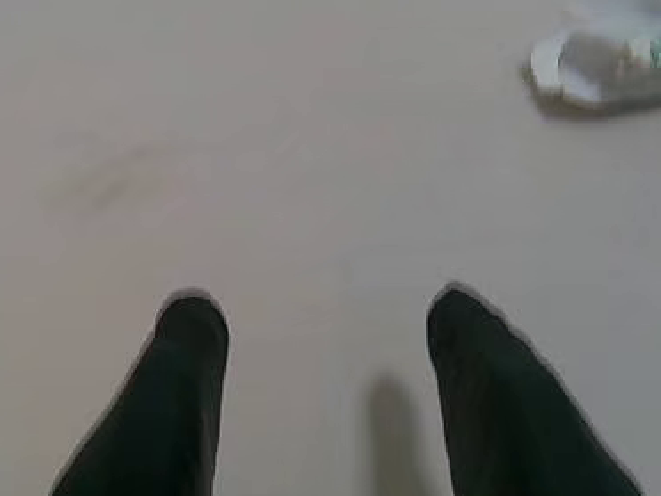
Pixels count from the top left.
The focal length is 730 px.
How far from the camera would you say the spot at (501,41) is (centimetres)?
about 20.1 centimetres
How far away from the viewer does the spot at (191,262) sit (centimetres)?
about 15.5 centimetres
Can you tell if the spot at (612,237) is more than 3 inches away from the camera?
yep
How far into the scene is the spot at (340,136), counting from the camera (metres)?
about 0.178 metres
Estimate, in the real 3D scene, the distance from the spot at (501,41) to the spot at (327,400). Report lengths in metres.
about 0.118 metres
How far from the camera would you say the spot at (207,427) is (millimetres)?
about 78 millimetres
